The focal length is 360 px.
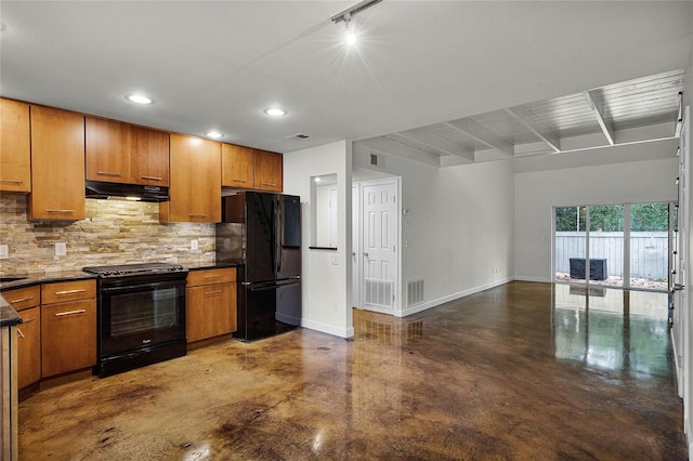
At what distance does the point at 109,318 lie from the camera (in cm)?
342

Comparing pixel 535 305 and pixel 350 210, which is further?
pixel 535 305

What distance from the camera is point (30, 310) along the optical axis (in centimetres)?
294

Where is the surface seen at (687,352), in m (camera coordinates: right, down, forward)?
(2.28, 0.82, 2.40)

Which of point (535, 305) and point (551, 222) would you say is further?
point (551, 222)

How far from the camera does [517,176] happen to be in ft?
32.7

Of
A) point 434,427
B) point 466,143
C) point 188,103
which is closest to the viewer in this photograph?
point 434,427

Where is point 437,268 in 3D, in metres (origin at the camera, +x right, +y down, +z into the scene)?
(1.69, 0.71, 6.61)

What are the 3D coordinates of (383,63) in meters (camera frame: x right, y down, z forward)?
(0.26, -1.15, 2.46)

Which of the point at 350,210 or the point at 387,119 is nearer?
the point at 387,119

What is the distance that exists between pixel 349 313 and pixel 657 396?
3.06 m

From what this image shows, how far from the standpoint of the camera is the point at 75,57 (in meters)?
2.38

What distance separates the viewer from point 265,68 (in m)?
2.54

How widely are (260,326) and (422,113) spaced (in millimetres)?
3181

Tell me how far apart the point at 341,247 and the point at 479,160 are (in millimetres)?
3165

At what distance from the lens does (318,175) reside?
4883 millimetres

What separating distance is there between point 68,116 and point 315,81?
2.48m

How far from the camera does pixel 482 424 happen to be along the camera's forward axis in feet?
8.34

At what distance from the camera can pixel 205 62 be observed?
2.45 metres

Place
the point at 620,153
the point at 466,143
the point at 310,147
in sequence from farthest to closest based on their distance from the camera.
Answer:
the point at 620,153, the point at 466,143, the point at 310,147

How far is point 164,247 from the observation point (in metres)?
4.39

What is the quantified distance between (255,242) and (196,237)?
2.82 feet

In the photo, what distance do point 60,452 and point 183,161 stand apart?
9.75 feet
